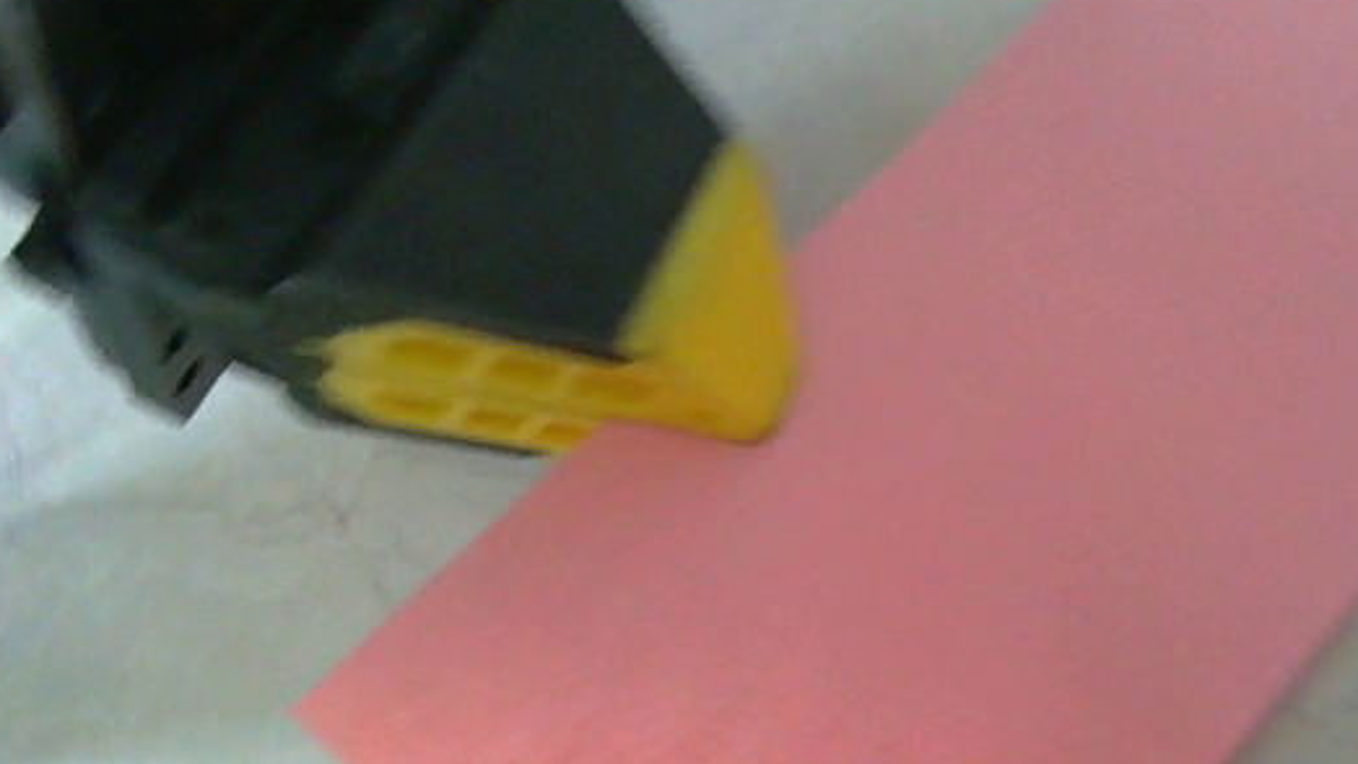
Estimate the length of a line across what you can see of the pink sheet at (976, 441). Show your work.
Actual span ≈ 10.1 cm
Edge pixels: (798, 269), (1262, 717)
Span in pixels = √((1262 - 798)² + (717 - 269)²) = 645 px
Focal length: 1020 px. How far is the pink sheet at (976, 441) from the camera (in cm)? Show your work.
Distance = focal length × actual span / span in pixels = 1020 × 10.1 / 645 = 16.0 cm
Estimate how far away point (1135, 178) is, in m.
0.178
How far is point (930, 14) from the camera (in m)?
0.222
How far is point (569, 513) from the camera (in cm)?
15.3
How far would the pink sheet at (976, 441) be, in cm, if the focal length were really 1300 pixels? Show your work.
Distance = focal length × actual span / span in pixels = 1300 × 10.1 / 645 = 20.4 cm
